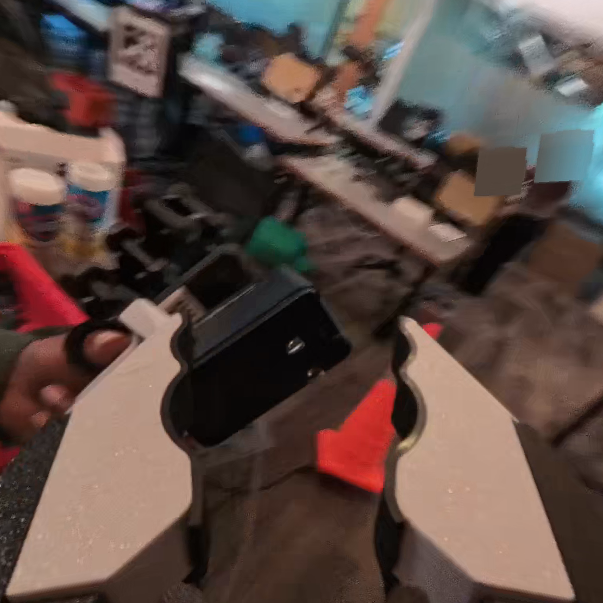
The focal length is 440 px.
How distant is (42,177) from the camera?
2.796 feet

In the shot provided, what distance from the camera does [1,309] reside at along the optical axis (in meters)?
0.784

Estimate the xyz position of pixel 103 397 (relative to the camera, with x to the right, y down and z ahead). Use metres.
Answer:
(-0.044, 0.022, 0.094)

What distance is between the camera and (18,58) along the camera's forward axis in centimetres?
204.3

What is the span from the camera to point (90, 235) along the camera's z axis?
0.998 meters

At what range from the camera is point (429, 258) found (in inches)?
98.82

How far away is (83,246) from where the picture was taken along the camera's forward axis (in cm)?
99.2

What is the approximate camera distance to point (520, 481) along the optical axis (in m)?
0.073

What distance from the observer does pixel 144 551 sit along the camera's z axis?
6.1cm

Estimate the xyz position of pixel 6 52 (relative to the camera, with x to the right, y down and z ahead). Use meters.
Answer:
(-1.259, -1.035, 2.012)

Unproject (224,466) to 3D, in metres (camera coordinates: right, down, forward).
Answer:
(-0.298, 0.649, 1.618)

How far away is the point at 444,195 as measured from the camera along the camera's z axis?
2.929 metres
